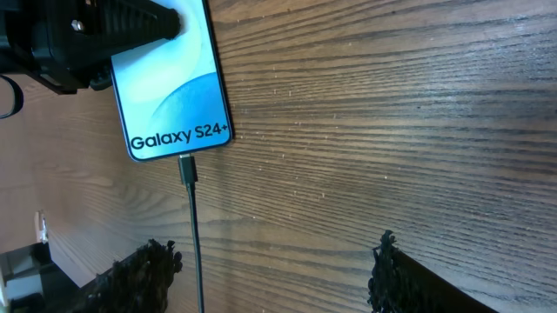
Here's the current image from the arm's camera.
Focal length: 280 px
Q: how far are the fingertips from the phone?
[A] 32 cm
[B] 18 cm
[C] 10 cm
Answer: B
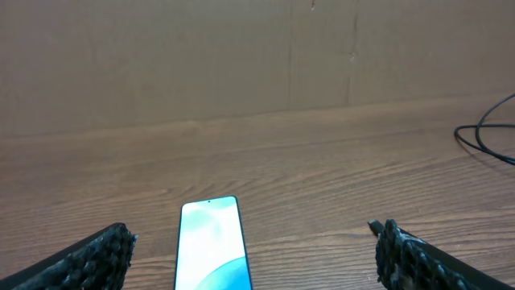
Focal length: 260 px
Q: how far are the fingertips from the phone?
[A] 20 cm
[B] 31 cm
Answer: A
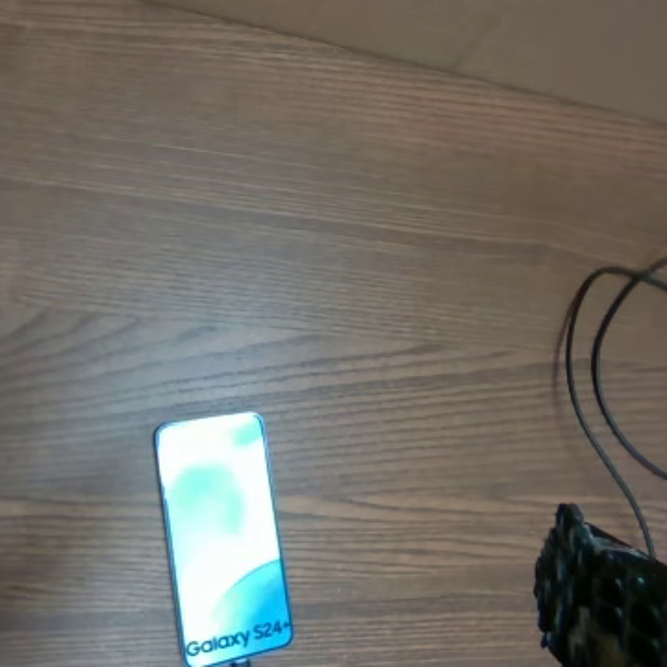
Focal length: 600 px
Q: how far are the fingertips from the phone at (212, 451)?
[A] 32 cm
[B] 19 cm
Answer: A
